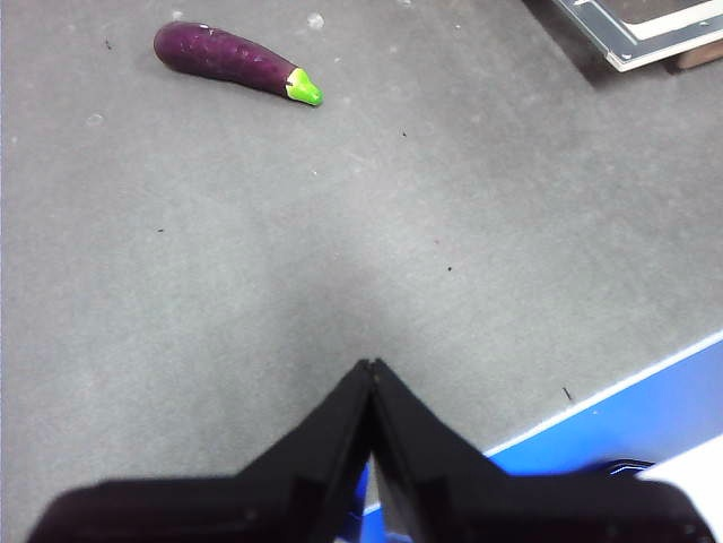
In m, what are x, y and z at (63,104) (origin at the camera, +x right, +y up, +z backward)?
(-0.286, 0.157, -0.482)

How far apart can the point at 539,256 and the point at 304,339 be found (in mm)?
180

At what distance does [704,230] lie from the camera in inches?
14.70

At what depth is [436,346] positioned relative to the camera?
351mm

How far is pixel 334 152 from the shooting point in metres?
0.433

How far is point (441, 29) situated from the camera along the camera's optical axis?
19.29 inches

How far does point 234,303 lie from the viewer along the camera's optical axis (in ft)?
1.236

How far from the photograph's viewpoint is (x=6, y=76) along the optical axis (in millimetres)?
507

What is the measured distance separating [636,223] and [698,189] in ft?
0.192

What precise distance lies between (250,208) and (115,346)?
0.142m

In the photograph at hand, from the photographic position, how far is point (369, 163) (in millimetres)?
425

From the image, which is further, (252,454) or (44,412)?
(44,412)

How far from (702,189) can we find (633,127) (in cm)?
7.3

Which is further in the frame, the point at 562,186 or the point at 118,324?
the point at 562,186

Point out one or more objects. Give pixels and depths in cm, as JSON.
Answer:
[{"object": "dark grey table", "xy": [227, 250], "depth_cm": 39.8}, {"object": "eggplant", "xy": [235, 59], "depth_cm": 44.8}]

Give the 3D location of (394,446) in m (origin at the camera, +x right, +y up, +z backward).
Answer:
(0.004, -0.030, -0.087)

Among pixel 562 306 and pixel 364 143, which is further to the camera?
pixel 364 143

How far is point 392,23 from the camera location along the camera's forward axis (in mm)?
500
